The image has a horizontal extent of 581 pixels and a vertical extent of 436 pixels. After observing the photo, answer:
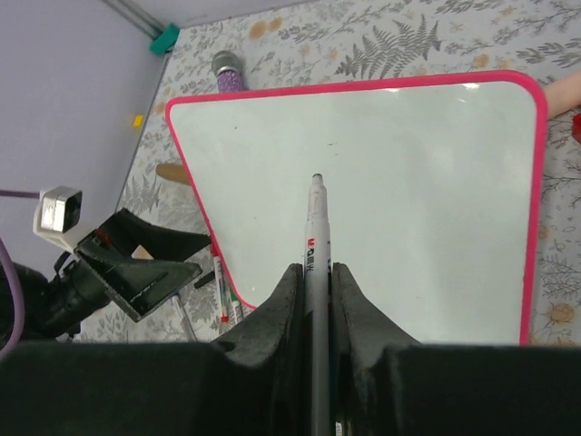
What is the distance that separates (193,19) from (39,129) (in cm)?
37.3

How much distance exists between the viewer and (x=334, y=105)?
0.29 meters

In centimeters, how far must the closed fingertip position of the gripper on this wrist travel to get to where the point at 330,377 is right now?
5.6

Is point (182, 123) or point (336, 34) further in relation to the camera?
point (336, 34)

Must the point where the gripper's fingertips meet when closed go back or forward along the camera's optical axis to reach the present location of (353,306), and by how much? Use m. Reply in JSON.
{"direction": "back", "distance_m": 0.050}

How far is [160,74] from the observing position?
0.89m

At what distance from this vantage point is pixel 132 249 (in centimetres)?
50.3

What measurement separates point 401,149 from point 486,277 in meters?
0.12

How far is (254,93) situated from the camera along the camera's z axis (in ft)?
1.12

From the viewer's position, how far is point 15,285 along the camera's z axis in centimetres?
40.6

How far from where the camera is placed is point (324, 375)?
95mm

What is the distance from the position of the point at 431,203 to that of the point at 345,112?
9.6cm

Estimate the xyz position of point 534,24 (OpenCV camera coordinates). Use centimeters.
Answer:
(28.6, -22.7, 43.9)

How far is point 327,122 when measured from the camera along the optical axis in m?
0.31

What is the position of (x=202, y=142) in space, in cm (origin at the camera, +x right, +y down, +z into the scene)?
(-8.8, -7.7, 40.7)

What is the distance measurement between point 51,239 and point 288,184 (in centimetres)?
26.6

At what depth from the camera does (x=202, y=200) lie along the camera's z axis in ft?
1.51

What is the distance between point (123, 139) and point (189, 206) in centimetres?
32.9

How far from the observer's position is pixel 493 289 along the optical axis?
0.30 m

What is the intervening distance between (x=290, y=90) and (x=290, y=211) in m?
0.12

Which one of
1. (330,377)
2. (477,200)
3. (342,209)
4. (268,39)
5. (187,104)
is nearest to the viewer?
(330,377)

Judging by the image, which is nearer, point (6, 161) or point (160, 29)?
point (6, 161)

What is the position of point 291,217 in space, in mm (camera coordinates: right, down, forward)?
(2, 0, 394)

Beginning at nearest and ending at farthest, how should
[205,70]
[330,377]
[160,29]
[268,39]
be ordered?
[330,377], [268,39], [205,70], [160,29]

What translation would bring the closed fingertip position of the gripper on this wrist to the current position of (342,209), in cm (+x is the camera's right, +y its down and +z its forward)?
(3.6, -2.8, 20.0)

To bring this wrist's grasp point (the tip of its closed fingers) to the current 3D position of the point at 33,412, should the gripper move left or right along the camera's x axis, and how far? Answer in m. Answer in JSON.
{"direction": "left", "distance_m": 0.031}

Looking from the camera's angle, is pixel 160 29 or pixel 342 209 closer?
pixel 342 209
